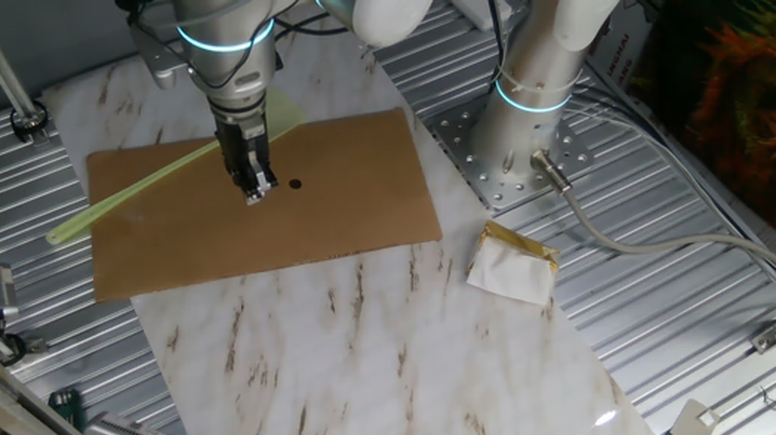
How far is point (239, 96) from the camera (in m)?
0.75
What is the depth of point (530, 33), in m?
0.98
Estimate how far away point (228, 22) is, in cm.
66.3
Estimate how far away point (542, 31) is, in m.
0.96
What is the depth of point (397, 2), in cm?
63.2
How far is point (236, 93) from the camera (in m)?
0.75
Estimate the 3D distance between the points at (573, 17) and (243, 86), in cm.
46.1
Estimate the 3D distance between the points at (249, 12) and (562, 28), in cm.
47.2
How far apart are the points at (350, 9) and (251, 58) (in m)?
0.13
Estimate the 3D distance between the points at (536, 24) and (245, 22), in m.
0.47
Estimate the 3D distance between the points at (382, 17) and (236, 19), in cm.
14.4
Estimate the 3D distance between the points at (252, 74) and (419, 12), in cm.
19.1
